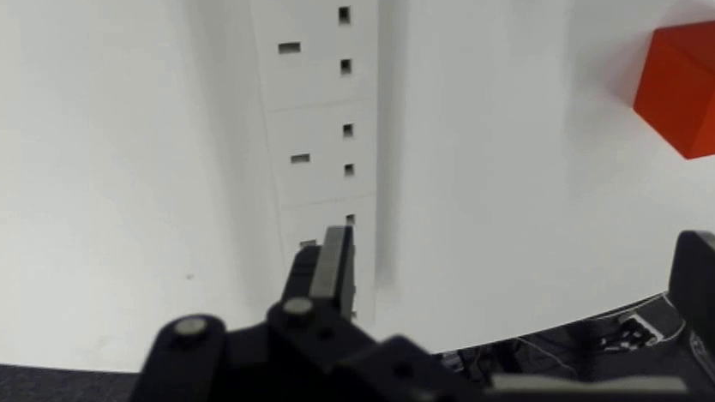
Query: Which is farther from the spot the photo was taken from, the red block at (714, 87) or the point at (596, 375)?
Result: the point at (596, 375)
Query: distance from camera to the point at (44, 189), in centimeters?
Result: 27.6 cm
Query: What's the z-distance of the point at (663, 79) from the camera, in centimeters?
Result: 29.1 cm
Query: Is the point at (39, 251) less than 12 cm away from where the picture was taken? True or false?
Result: false
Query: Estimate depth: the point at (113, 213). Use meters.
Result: 0.293 m
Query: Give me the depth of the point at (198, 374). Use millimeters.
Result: 99 mm
